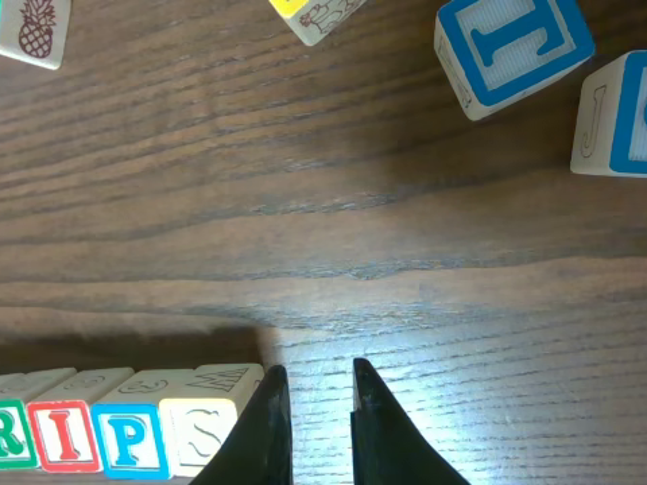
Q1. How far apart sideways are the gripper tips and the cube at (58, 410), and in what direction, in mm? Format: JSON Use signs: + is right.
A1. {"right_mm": -97}

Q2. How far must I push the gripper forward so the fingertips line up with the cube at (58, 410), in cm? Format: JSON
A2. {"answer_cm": 5.3}

